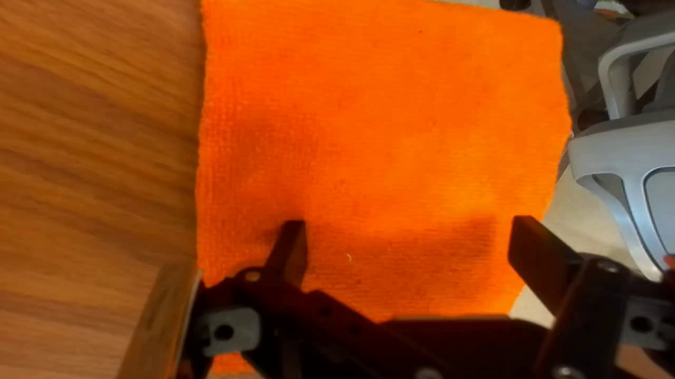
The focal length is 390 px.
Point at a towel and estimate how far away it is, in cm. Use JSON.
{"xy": [379, 131], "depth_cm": 16.1}
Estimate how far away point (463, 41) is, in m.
0.165
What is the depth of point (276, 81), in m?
0.148
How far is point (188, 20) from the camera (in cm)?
14.5
